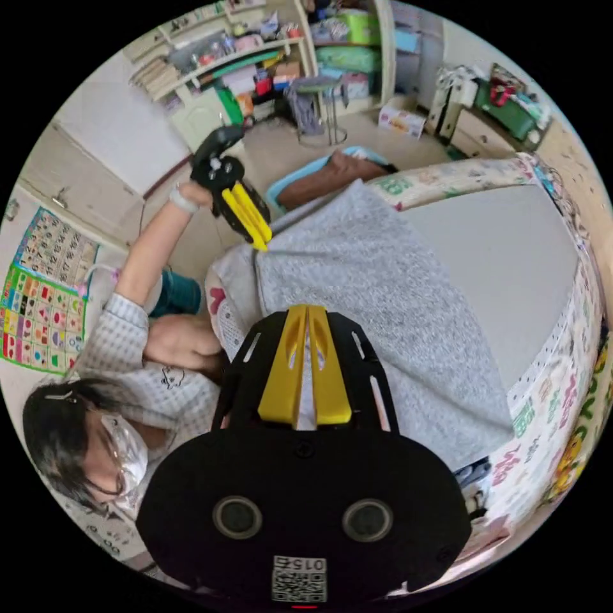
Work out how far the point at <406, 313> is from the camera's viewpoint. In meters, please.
Roughly 0.284 m from the viewpoint.
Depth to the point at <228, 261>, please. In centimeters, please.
I'd estimate 34.6 cm.
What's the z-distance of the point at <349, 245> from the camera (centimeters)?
Looks like 32.7 cm.
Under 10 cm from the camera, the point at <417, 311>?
no
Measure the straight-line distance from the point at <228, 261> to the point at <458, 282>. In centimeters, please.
Best guess: 47.8 cm.
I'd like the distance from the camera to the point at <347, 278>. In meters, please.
Roughly 0.312 m.
